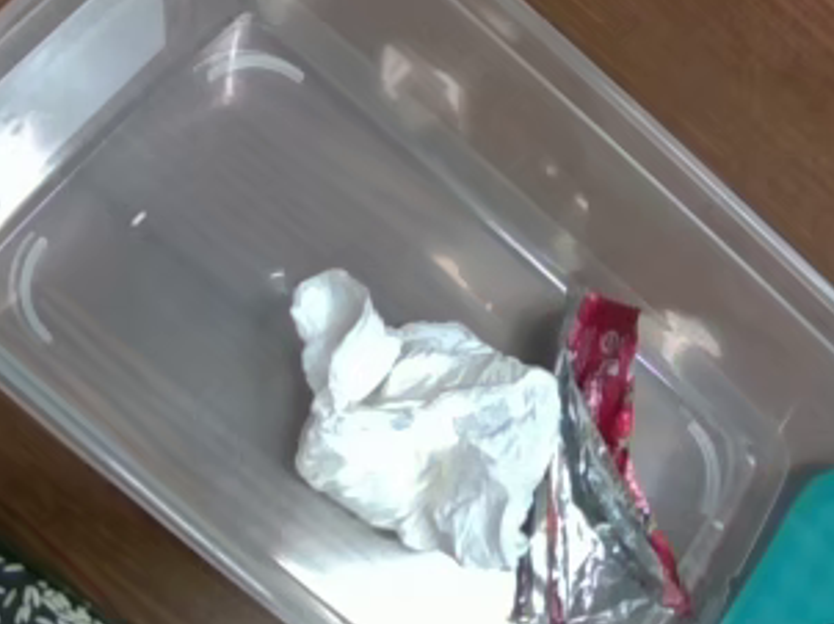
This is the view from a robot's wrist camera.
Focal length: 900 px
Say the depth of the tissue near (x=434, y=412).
Roughly 31.6 cm

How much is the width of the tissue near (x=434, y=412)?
Roughly 9.1 cm

